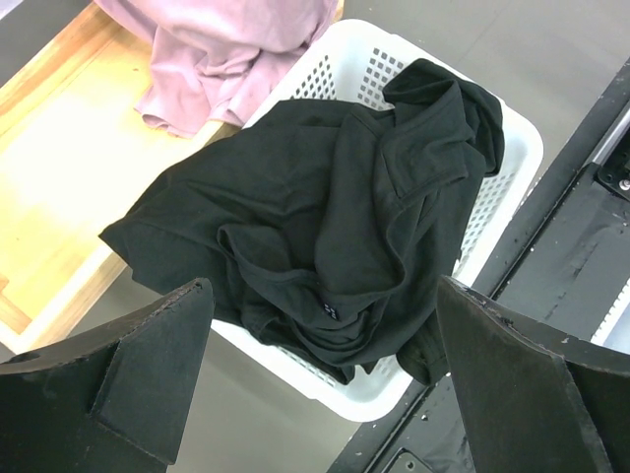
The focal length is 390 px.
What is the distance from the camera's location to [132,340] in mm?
89

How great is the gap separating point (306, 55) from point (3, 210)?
40.8cm

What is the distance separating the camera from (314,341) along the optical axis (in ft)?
1.112

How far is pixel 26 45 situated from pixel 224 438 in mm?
573

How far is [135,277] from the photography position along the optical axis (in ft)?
1.072

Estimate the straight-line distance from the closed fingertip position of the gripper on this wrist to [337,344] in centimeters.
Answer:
20.3

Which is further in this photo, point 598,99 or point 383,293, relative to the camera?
point 598,99

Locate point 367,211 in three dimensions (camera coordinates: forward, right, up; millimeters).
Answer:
(321, 40, 21)

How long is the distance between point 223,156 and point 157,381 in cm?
27.5

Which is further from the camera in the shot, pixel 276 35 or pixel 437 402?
pixel 437 402

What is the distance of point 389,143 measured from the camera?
31.9 centimetres

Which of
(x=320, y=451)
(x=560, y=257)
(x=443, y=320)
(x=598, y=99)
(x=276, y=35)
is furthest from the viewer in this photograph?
(x=598, y=99)

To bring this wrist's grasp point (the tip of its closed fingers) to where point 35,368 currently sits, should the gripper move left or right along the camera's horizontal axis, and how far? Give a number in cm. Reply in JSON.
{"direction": "left", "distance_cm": 4.8}

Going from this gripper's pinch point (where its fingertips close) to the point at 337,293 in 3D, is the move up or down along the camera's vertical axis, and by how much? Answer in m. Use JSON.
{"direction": "down", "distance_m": 0.026}

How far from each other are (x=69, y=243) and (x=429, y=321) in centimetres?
42.1

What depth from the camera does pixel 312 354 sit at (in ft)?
1.156

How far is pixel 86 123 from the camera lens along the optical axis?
19.28 inches

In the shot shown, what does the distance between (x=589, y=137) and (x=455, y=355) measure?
536mm

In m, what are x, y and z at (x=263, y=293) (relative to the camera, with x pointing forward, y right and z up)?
(0.311, -0.046, -0.045)

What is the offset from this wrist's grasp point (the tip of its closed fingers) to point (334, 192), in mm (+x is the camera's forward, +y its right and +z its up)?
(176, 11, 57)

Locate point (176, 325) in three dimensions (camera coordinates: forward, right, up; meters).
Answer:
(0.115, -0.043, -0.026)

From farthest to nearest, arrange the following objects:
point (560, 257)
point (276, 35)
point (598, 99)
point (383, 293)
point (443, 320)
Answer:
point (598, 99)
point (560, 257)
point (276, 35)
point (383, 293)
point (443, 320)

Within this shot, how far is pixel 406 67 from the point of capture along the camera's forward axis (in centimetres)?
41.8

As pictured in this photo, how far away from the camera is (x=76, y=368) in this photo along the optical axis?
0.228 ft

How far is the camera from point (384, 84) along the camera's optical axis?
453 mm

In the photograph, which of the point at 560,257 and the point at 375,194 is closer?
the point at 375,194

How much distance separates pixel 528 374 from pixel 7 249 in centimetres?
56.0
